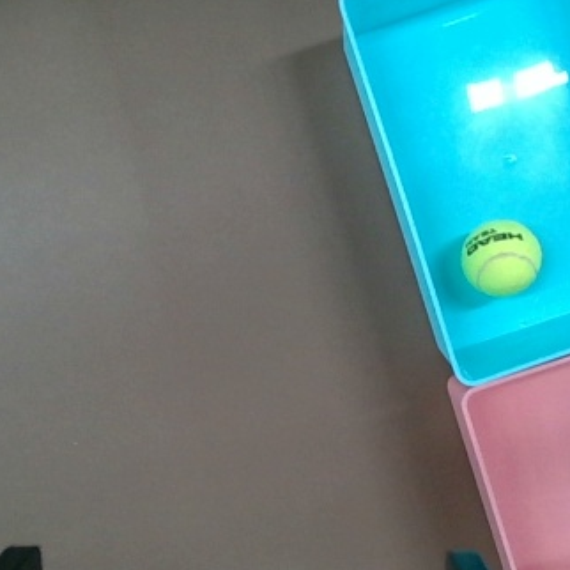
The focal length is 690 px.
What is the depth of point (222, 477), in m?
0.642
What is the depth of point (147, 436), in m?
0.638
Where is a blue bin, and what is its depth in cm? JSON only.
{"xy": [521, 59], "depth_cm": 61.2}
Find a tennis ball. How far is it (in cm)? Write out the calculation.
Pixel: (500, 257)
Opposite edges: (461, 258), (540, 258)
Apparent size = 540 − 461 = 79 px
True size ≈ 6.5 cm
Distance = focal length × true size ÷ apparent size = 690 × 6.5 ÷ 79 = 56.8 cm
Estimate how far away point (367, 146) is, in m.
0.618
